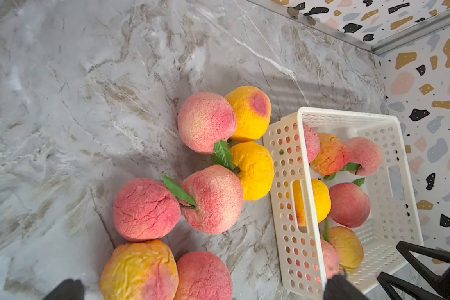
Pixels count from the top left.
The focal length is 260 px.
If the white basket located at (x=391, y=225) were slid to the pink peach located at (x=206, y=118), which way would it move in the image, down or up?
up
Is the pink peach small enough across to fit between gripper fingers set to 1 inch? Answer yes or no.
No.
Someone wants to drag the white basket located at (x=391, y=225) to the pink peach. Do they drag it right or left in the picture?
left
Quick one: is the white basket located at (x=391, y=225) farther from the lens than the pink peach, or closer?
farther
